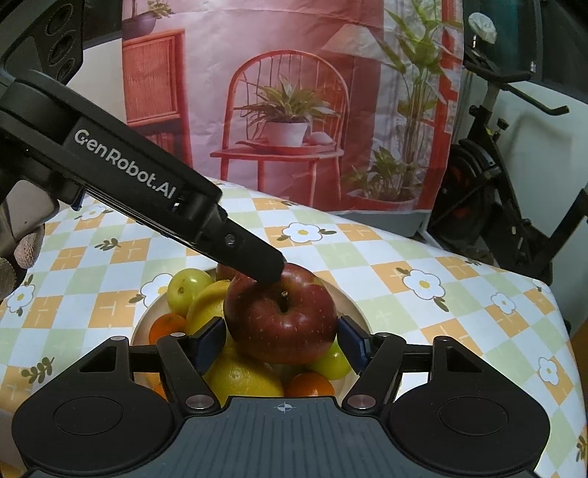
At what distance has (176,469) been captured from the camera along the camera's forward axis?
0.04 meters

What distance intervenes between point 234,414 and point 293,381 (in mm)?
126

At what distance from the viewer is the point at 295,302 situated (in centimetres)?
12.9

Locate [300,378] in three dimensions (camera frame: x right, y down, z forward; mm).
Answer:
(12, 80, 169)

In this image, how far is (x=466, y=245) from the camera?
108.6 cm

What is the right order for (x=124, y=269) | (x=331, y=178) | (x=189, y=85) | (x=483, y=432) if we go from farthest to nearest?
1. (x=331, y=178)
2. (x=189, y=85)
3. (x=124, y=269)
4. (x=483, y=432)

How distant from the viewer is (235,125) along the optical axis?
798 millimetres

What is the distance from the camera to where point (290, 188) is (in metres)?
0.97

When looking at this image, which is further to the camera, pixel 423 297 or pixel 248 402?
pixel 423 297

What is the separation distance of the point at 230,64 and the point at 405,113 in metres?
0.65

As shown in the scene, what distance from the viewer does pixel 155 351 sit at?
0.09 metres

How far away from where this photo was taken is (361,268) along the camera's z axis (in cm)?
32.4

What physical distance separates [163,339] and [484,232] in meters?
1.28

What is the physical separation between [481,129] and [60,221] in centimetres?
142.4

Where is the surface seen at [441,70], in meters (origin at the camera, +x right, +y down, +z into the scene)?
(0.620, -0.725, 0.745)

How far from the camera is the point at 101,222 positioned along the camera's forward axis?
0.40m

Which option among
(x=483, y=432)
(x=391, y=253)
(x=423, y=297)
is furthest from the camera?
(x=391, y=253)

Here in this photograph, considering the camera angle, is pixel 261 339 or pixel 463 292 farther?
pixel 463 292

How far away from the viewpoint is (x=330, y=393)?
0.531ft

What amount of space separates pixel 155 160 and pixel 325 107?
89.9 centimetres

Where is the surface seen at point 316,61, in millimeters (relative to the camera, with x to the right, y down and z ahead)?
(108, -624, 706)

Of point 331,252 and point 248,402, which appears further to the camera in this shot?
point 331,252

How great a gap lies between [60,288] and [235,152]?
71.8 centimetres
